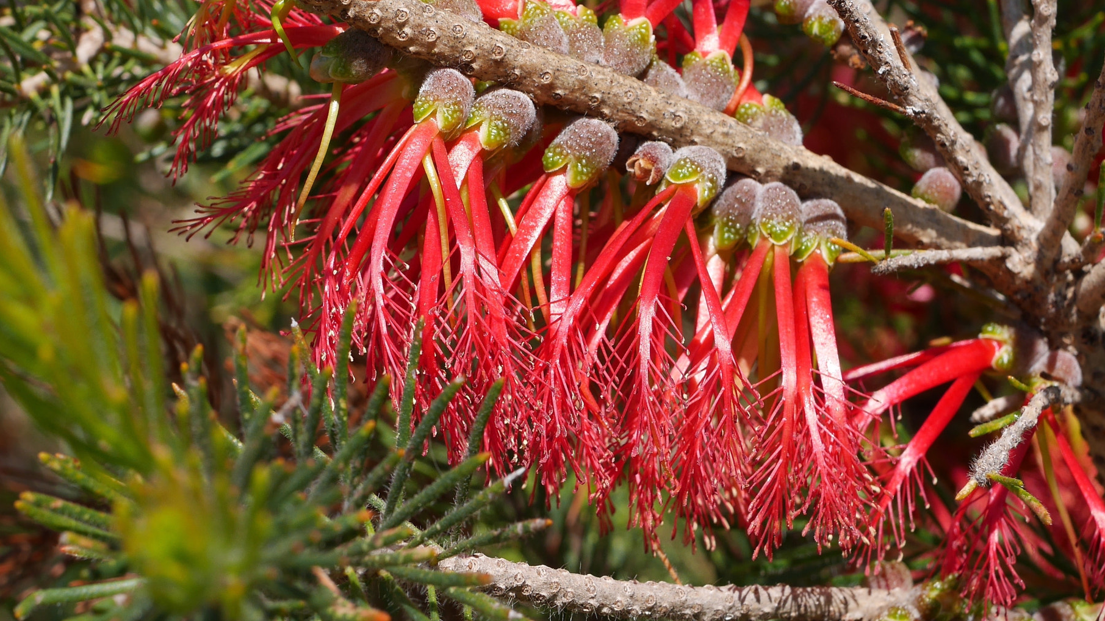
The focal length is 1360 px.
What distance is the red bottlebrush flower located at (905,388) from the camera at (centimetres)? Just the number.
12.5
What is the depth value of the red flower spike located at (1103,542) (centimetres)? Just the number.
12.3
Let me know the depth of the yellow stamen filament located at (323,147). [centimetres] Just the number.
11.5
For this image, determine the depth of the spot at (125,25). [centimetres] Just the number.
15.1
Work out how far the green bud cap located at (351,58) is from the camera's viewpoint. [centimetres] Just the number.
11.4
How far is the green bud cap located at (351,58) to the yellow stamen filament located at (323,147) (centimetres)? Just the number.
0.8
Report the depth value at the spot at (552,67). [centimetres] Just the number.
11.8
